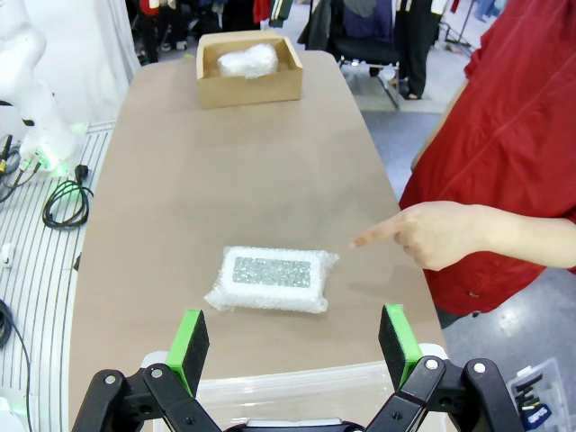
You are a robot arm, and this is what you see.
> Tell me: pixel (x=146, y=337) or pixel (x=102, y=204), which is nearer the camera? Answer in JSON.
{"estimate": "pixel (x=146, y=337)"}
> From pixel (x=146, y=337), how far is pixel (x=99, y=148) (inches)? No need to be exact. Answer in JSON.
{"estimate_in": 26}
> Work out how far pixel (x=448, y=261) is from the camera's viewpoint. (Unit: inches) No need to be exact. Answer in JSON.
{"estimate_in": 14}
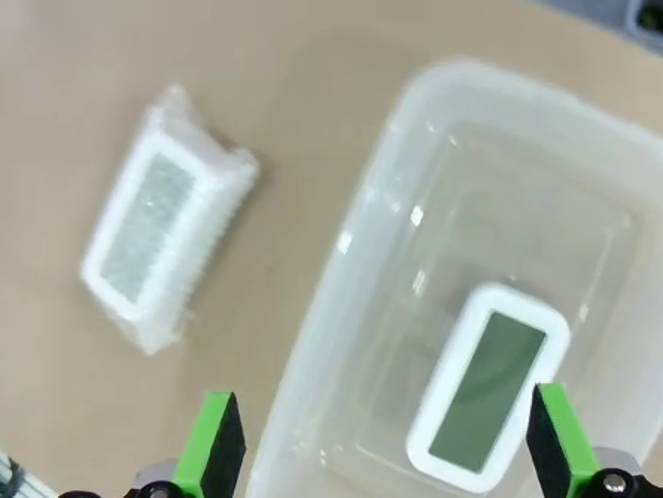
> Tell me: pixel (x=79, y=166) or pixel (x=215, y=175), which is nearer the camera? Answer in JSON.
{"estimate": "pixel (x=215, y=175)"}
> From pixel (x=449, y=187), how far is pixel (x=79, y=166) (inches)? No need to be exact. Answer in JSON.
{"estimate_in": 13}
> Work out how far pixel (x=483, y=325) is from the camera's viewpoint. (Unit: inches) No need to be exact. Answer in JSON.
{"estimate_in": 13}
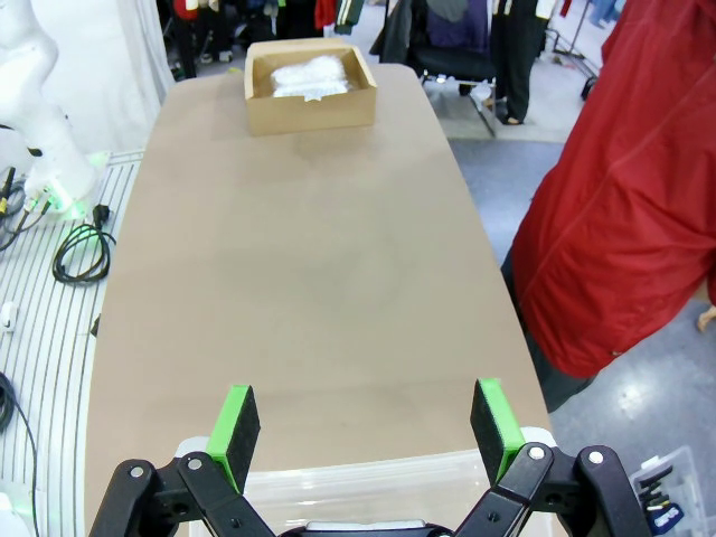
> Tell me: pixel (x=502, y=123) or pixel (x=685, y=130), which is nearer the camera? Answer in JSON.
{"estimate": "pixel (x=685, y=130)"}
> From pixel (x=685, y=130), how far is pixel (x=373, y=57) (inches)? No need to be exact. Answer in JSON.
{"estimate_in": 96}
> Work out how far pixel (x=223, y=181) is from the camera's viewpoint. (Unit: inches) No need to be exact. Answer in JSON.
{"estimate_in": 26}
